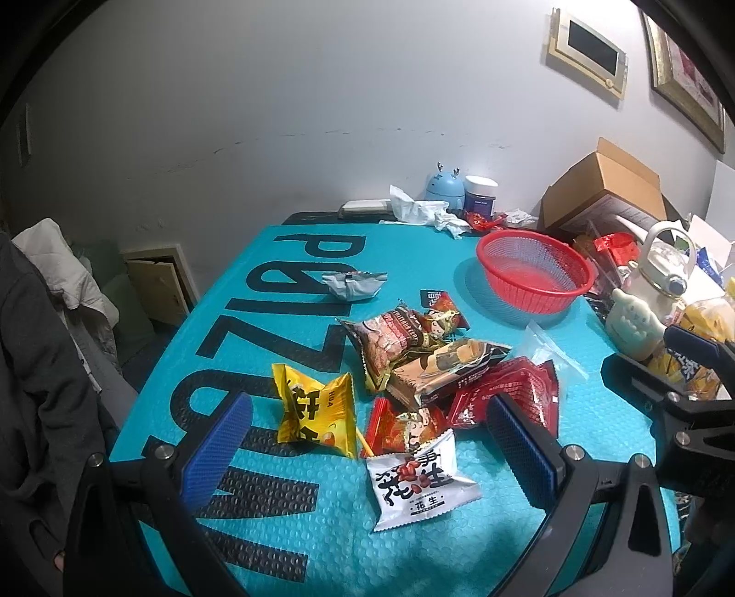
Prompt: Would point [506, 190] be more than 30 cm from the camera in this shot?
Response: yes

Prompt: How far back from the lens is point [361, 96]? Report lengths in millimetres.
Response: It's 473 mm away.

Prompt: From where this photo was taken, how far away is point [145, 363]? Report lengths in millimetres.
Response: It's 786 mm away.

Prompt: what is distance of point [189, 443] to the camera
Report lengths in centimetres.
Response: Depth: 6.7 cm.

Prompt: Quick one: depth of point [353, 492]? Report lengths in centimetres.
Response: Point [353, 492] sits about 18.4 cm away.

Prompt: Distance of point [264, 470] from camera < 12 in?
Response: yes

